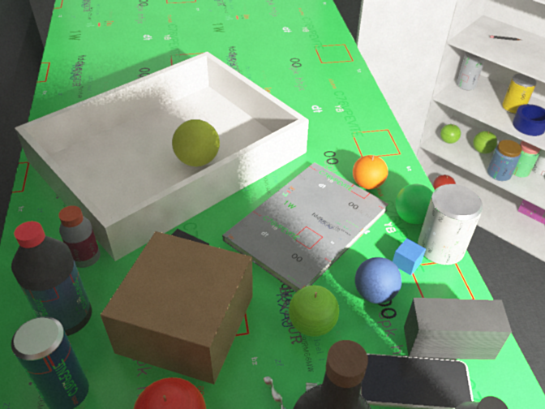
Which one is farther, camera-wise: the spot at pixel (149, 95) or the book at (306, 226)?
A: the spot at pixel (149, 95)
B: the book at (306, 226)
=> A: the spot at pixel (149, 95)
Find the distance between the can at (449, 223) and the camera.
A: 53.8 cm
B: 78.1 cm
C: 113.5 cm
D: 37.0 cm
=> B: 78.1 cm
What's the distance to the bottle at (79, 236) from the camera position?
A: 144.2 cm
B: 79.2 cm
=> B: 79.2 cm
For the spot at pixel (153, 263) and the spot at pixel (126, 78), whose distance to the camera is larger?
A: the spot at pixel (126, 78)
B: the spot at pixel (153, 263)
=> A: the spot at pixel (126, 78)
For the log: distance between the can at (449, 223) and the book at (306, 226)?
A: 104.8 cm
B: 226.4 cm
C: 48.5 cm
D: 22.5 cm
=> D: 22.5 cm
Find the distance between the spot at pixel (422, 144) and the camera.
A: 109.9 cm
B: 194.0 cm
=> B: 194.0 cm
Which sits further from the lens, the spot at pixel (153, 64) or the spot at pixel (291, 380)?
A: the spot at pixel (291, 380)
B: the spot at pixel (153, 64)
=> B: the spot at pixel (153, 64)
